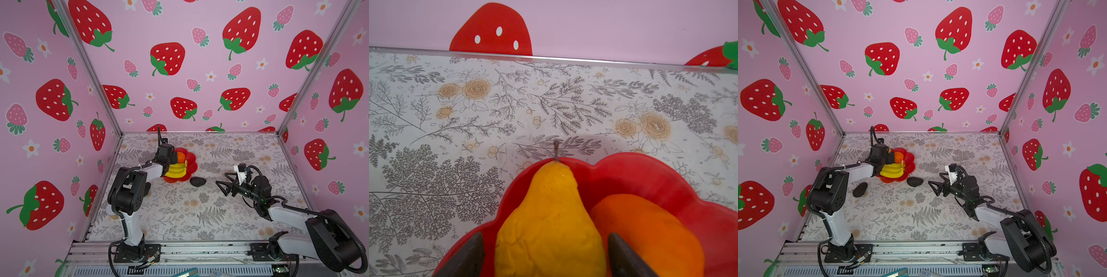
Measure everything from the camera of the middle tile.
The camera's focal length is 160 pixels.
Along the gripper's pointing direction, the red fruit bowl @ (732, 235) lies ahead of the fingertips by 1.8cm.
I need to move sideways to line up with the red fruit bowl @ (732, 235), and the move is 14.2cm right.
